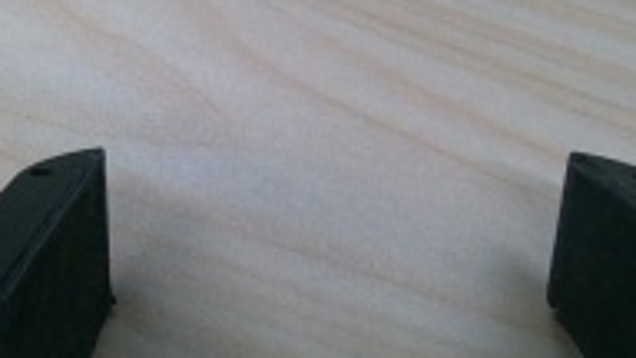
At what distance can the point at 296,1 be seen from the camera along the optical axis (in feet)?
0.44

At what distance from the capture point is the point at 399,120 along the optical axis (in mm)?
123

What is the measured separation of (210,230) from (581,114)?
0.07 meters

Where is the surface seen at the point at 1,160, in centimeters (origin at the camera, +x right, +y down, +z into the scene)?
(-5.2, -0.3, 11.4)

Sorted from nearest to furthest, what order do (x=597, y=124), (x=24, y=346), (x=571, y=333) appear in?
1. (x=24, y=346)
2. (x=571, y=333)
3. (x=597, y=124)

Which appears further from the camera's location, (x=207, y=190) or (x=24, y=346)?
(x=207, y=190)

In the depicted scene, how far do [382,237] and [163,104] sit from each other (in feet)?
0.14

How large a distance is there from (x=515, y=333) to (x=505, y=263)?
11mm

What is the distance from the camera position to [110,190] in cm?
11.3

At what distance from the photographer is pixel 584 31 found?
135 millimetres

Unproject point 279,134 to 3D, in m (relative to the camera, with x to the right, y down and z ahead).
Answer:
(-0.007, -0.008, 0.120)

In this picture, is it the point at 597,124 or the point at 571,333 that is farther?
the point at 597,124

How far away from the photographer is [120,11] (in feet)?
0.43

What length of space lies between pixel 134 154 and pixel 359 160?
37 mm

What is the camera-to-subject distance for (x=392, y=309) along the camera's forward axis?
107mm

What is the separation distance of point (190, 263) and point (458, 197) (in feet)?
0.14

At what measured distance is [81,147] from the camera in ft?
0.38

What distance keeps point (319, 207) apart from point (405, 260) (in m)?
0.01

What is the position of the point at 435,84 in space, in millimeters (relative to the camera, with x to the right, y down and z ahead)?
(20, -17, 127)

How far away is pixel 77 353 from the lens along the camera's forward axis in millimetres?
83

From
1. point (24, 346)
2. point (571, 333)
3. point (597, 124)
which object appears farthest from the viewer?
point (597, 124)

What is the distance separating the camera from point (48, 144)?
0.381 feet
